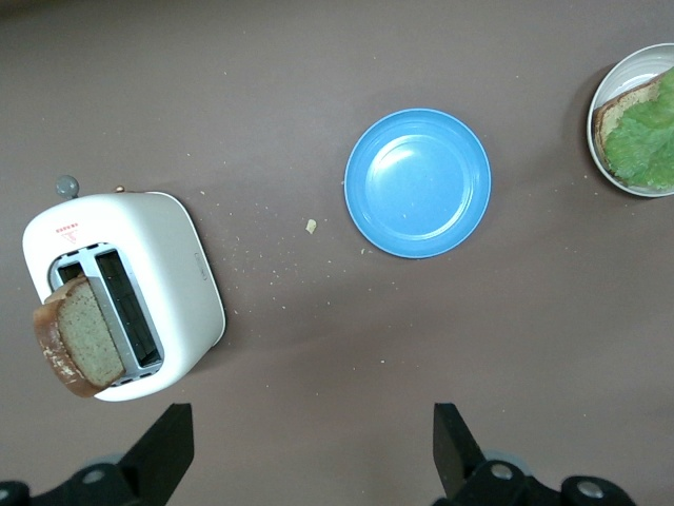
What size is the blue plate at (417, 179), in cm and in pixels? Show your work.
Actual span ~ 20.0 cm
Opposite edges: (417, 109), (417, 257)
Apparent span = 257 - 109 = 148 px
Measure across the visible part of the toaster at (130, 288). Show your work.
Actual span ~ 21.4 cm
Opposite edges: (84, 196), (176, 380)
Apparent span = sqrt((176 - 84)**2 + (380 - 196)**2) = 206 px
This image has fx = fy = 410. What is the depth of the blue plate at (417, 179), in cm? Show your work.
Depth = focal length * actual span / apparent span = 410 * 20.0 / 148 = 55.4 cm
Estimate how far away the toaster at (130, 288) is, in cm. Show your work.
Depth = focal length * actual span / apparent span = 410 * 21.4 / 206 = 42.6 cm
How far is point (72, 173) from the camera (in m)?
0.560
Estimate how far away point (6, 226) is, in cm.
56.9
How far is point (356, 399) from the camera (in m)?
0.614
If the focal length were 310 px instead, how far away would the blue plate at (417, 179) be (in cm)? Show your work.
Depth = focal length * actual span / apparent span = 310 * 20.0 / 148 = 41.9 cm
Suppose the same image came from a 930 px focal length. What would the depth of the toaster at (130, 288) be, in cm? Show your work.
Depth = focal length * actual span / apparent span = 930 * 21.4 / 206 = 96.6 cm
